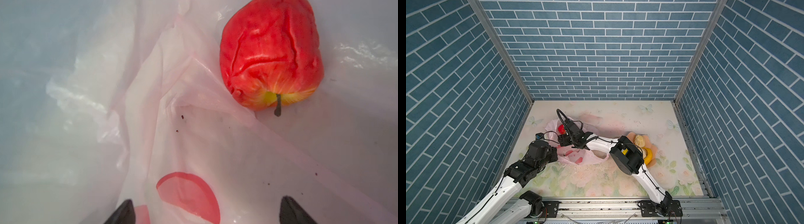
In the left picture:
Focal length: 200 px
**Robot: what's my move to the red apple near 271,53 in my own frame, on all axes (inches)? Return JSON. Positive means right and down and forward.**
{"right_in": 1.6, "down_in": -2.2, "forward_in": 2.0}

